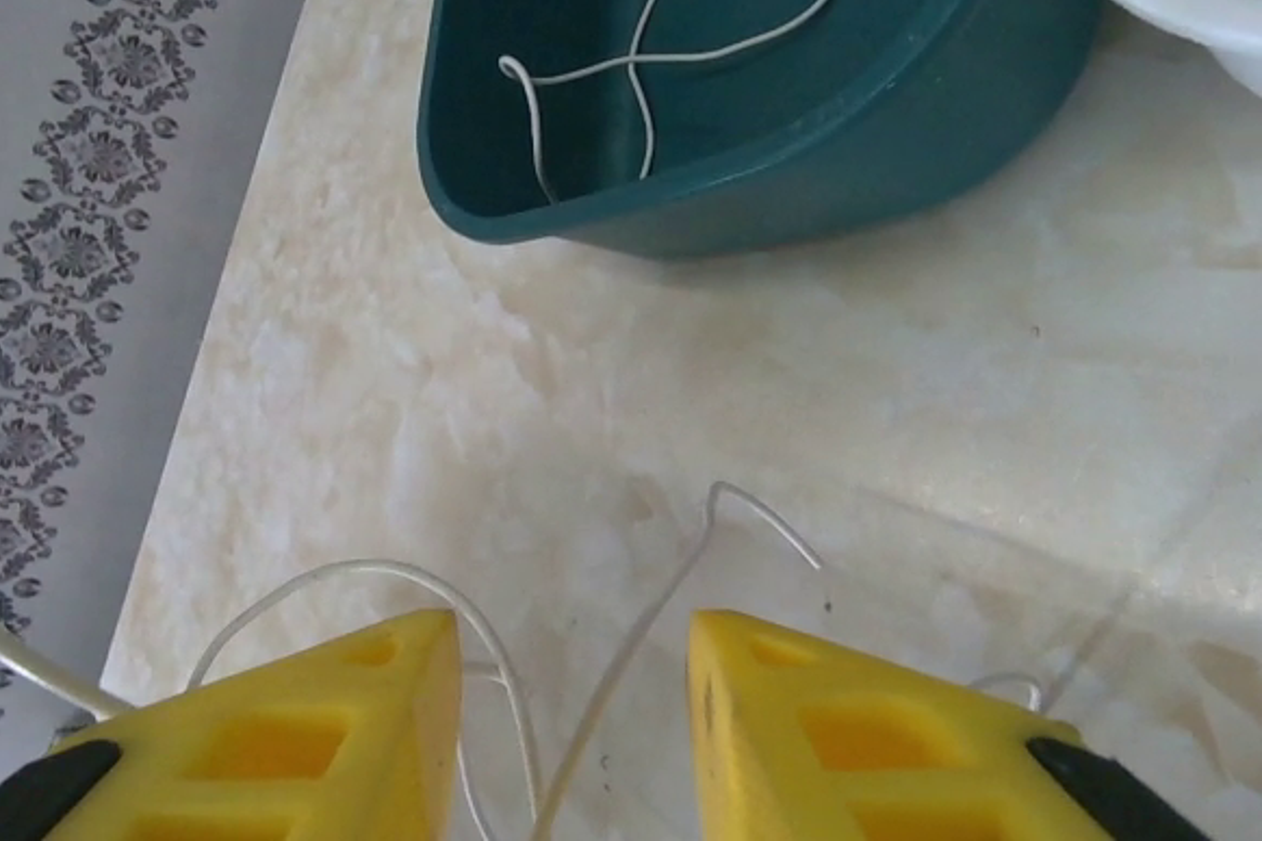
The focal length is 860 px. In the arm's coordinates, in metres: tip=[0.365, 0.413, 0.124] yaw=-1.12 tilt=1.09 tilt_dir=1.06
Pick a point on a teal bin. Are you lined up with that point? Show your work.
Teal bin: pixel (946, 50)
Spot straight below the gripper: (990, 649)
Error right in the picture ≈ 0.037 m (as if seen from straight overhead; perspective puts the point's pixel left of the landing spot)
Error up in the picture ≈ 0.082 m
Picture right, in the arm's axes = (cos(yaw), sin(yaw)) = (cos(-1.12), sin(-1.12)) = (0.436, -0.900)
Picture up, in the arm's axes = (-sin(yaw), cos(yaw)) = (0.900, 0.436)
Move = error right * picture right + error up * picture up = 0.037 * (0.436, -0.900) + 0.082 * (0.900, 0.436) = (0.090, 0.002) m
New position = tip + move = (0.365, 0.413) + (0.090, 0.002) = (0.455, 0.415) m
Distance to move = sqrt(0.090^2 + 0.002^2) = 0.090 m
Lined up (within 0.02 m)? 0.090 >= 0.02, so no
